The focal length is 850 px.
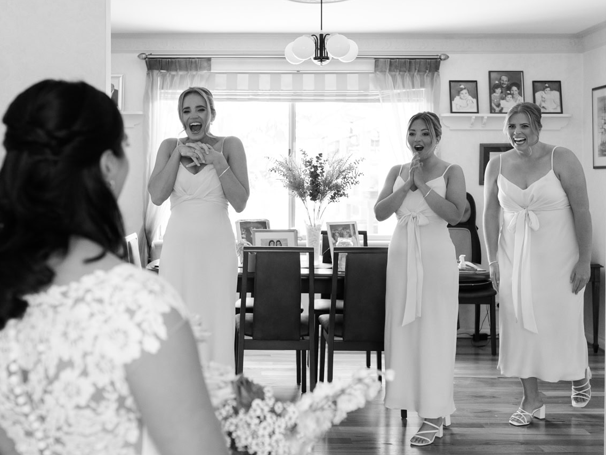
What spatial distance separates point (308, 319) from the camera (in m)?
4.96

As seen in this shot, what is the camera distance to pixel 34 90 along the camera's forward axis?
1105 mm

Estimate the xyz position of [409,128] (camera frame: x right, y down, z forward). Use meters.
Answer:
(0.49, -0.46, 3.98)

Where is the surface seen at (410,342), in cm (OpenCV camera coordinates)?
(51, 54, 402)

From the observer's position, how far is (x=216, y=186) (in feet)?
12.6

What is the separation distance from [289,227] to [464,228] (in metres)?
1.56

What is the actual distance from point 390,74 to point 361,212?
3.98 ft

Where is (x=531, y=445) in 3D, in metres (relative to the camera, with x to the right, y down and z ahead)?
(1.07, 1.02, 3.98)

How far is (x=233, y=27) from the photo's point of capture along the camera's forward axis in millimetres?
7013

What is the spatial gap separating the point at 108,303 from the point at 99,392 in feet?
0.40

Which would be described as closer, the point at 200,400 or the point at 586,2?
the point at 200,400

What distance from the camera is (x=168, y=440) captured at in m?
1.10

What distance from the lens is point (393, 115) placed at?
7.41m

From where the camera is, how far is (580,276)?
13.8 ft

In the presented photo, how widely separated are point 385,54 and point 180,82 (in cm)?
178

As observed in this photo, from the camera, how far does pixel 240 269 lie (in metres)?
6.02

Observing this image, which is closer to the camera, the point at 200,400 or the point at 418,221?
the point at 200,400

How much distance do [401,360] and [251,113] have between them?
4011mm

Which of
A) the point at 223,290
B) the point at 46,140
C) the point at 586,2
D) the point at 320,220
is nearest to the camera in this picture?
the point at 46,140

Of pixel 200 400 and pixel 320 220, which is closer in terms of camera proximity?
pixel 200 400

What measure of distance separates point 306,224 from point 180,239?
3750 mm

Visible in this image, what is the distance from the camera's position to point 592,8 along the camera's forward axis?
612cm

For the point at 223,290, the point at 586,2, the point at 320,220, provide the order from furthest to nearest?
the point at 320,220
the point at 586,2
the point at 223,290
